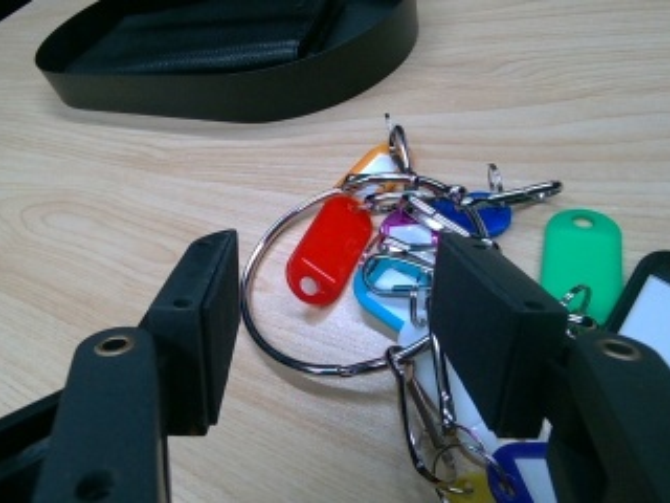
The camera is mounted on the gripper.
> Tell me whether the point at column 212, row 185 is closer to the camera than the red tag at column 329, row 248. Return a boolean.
False
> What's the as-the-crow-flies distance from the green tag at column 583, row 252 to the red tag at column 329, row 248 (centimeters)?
That's roughly 8.2 centimeters.
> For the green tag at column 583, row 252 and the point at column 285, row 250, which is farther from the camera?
It would be the point at column 285, row 250.
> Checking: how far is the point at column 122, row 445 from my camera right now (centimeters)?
Its depth is about 4.8 centimeters.
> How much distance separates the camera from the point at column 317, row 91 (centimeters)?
I'd estimate 23.4 centimeters.
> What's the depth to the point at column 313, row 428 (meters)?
Around 0.135 meters.
